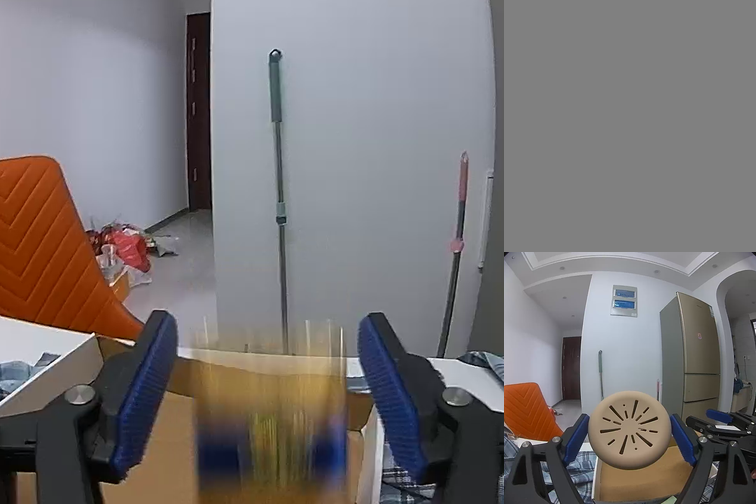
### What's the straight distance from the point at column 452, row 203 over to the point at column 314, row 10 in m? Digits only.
0.78

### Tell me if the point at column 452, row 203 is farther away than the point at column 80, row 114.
no

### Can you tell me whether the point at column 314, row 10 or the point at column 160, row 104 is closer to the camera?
point at column 314, row 10

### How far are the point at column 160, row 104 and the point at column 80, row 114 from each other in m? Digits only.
1.21

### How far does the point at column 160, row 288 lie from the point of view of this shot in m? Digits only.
2.38

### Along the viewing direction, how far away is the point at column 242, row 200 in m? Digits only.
1.33

